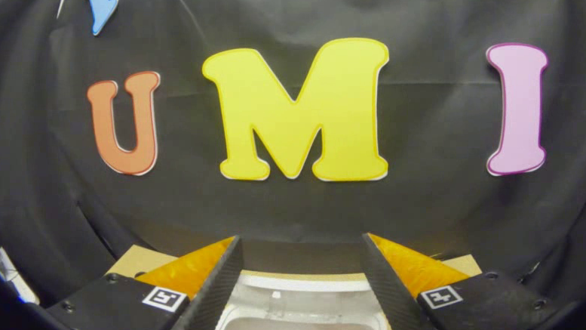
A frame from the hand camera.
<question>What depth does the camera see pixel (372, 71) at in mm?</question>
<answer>372</answer>
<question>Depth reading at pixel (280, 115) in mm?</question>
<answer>435</answer>
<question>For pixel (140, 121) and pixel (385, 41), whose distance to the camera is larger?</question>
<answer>pixel (140, 121)</answer>
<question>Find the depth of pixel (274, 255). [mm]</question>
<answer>569</answer>
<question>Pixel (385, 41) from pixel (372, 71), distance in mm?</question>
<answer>70</answer>
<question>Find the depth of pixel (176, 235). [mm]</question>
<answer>614</answer>
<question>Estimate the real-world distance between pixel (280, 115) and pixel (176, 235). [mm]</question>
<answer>500</answer>
